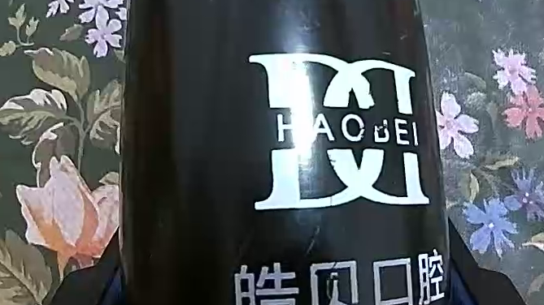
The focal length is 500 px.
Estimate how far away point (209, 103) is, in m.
0.07
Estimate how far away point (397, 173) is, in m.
0.08
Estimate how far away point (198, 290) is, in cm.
6.9
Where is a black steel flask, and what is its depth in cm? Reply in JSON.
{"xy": [285, 247], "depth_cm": 6.8}
